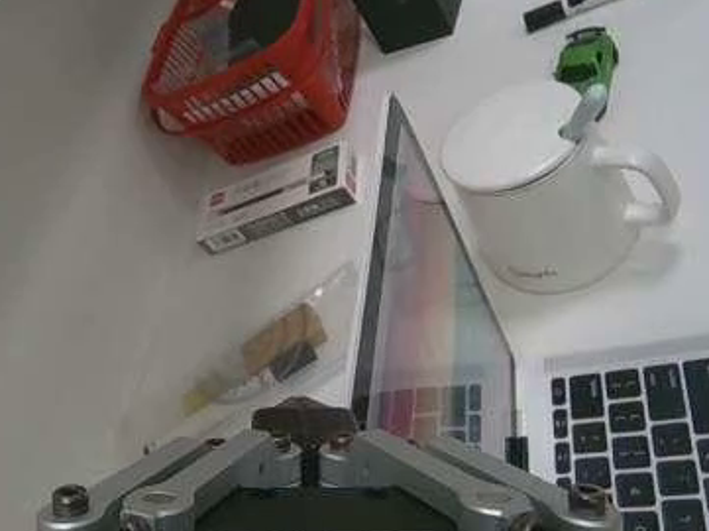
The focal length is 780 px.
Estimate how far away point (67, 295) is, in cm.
59.3
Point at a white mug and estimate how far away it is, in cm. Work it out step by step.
Location: (558, 217)
Edges: (488, 103), (617, 264)
Span in the image = √((617 − 488)² + (264 − 103)²) = 206 px
True span ≈ 11.9 cm
Distance from the camera = focal length × true span / span in the image = 780 × 11.9 / 206 = 45.1 cm
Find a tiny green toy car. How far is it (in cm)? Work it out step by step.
Location: (588, 59)
Edges: (558, 60), (617, 60)
Span in the image = 617 − 558 = 59 px
True span ≈ 4.0 cm
Distance from the camera = focal length × true span / span in the image = 780 × 4.0 / 59 = 52.9 cm
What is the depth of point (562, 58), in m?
0.565
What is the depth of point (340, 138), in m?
0.695
